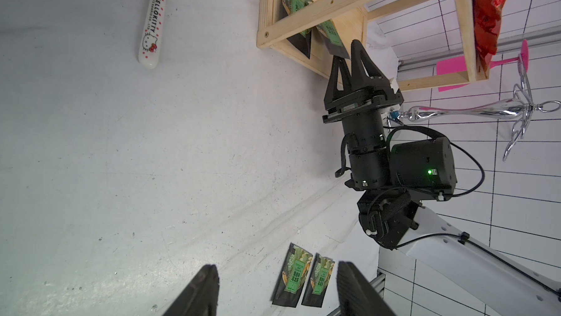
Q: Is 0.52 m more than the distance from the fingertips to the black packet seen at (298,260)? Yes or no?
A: yes
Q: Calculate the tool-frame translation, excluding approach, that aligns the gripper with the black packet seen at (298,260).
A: 0.047 m right, 0.242 m down
